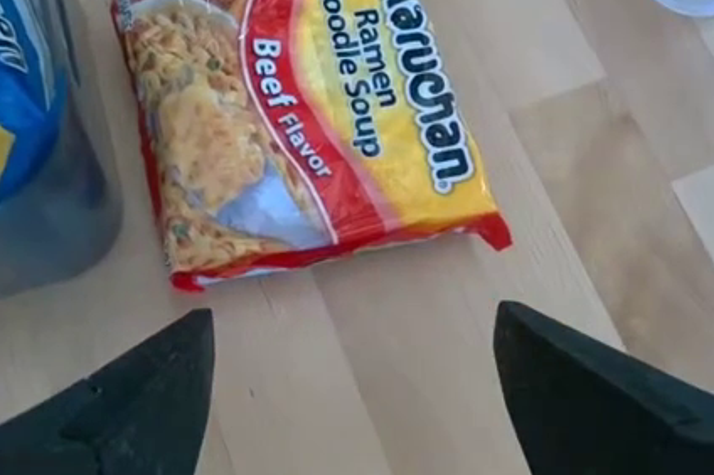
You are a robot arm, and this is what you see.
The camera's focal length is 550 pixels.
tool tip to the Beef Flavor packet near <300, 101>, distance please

My estimate: 9.3 cm.

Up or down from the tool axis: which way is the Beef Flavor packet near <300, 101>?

Shift up.

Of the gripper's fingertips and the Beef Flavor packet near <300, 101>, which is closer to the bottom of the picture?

The gripper's fingertips are nearer the bottom of the picture than the Beef Flavor packet near <300, 101>.

